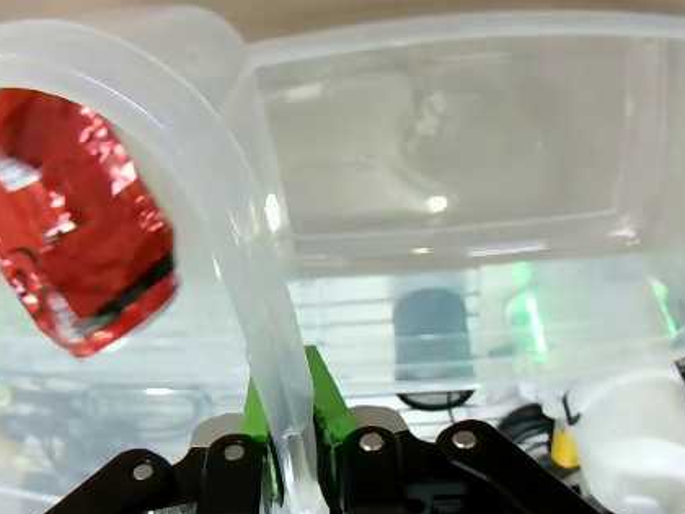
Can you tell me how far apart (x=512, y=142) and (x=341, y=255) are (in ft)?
0.462

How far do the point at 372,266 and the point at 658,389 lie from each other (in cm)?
25.3

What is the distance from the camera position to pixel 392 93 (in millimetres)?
345

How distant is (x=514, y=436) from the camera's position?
0.730m

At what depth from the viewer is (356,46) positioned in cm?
31.8

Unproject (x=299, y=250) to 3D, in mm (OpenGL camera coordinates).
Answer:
(-30, 5, -416)

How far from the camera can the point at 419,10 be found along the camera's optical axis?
31.4 centimetres

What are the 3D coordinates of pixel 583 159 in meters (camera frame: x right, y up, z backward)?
(0.159, 0.063, -0.365)

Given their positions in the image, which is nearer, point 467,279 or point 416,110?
point 416,110

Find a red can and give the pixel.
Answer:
(67, 219)

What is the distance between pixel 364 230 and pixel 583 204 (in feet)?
0.502

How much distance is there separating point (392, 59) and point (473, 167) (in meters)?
0.089

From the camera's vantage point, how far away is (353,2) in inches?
12.32

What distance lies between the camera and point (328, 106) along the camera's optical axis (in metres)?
0.352

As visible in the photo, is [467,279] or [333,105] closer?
[333,105]

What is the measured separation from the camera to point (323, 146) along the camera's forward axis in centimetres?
36.7

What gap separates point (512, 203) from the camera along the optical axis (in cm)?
38.6
